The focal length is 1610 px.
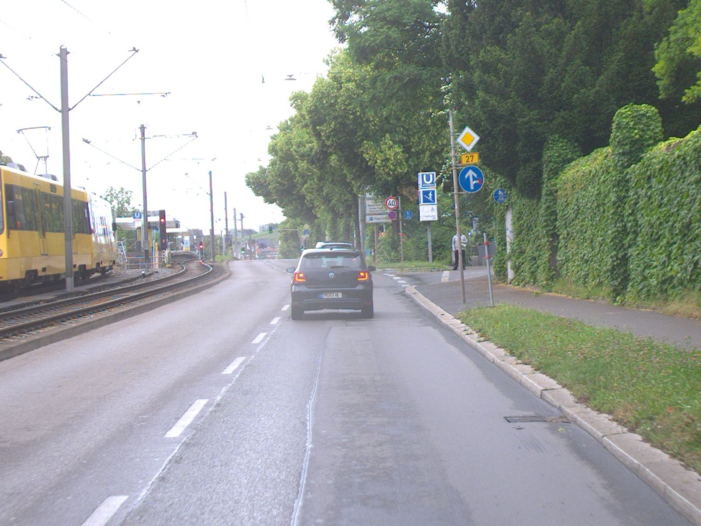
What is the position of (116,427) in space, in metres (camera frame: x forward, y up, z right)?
(13.88, -1.40, -2.00)

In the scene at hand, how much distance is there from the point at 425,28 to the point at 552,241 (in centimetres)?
1413

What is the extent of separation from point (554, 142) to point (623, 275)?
876 centimetres

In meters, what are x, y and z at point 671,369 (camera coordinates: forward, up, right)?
(14.58, -0.96, 2.90)

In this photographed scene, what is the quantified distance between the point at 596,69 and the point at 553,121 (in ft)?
5.25

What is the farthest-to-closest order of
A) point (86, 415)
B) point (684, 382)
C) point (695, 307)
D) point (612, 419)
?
point (695, 307) → point (86, 415) → point (684, 382) → point (612, 419)

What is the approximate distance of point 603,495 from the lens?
995 centimetres

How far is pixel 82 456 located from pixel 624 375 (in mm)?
5289

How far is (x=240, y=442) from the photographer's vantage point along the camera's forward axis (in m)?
12.6

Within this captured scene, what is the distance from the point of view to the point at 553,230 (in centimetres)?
4009

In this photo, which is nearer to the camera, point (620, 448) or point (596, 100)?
point (620, 448)

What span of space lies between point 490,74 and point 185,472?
29.1 m

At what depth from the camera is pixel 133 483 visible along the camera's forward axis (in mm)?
10630

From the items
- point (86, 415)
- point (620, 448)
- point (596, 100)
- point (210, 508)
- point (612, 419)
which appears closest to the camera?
point (210, 508)

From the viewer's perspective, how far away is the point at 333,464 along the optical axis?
37.2 feet

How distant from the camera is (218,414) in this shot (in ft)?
48.5

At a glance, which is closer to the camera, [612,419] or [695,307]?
[612,419]

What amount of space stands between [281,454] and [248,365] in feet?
28.5

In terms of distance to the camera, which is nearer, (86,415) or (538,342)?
(86,415)

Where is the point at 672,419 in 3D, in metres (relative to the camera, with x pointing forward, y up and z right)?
(11.62, -1.12, 2.32)

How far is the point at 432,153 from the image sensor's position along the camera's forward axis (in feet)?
249

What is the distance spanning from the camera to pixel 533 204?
42859mm

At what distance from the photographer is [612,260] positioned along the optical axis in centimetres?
3230
